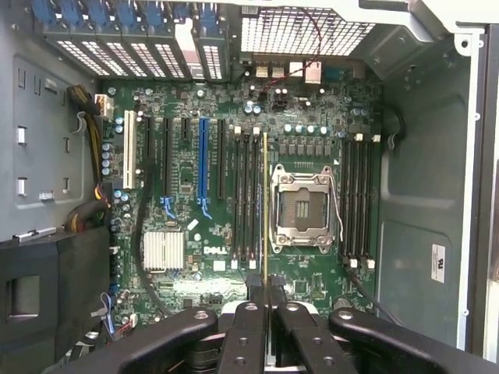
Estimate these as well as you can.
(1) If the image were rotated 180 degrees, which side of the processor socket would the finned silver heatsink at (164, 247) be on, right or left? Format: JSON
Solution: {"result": "right"}
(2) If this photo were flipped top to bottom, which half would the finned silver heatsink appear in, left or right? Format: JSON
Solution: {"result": "left"}
